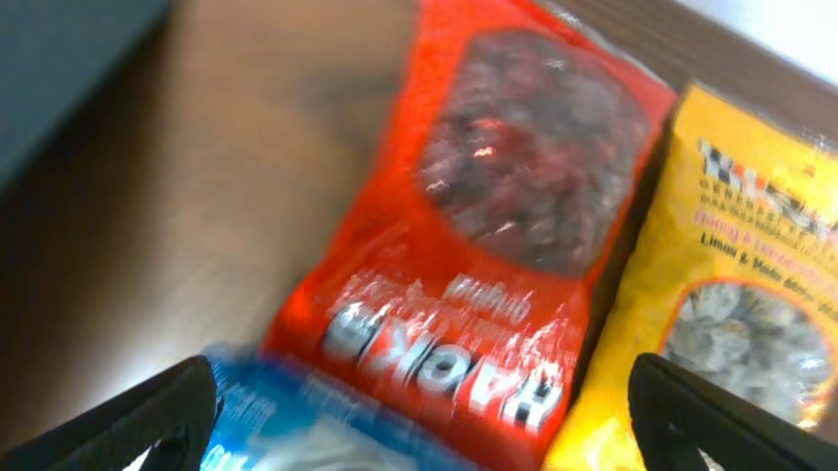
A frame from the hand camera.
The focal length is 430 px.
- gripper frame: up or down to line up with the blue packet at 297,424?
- Move the gripper down.
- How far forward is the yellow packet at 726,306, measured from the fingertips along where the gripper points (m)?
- 0.058 m along the approach axis.
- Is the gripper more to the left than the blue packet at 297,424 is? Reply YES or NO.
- NO
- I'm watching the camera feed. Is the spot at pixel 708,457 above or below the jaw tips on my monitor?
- The spot at pixel 708,457 appears below the jaw tips in the picture.
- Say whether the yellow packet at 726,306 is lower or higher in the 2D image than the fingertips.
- In the 2D image, the yellow packet at 726,306 appears higher than the fingertips.
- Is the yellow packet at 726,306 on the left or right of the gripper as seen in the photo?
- Easy: right.
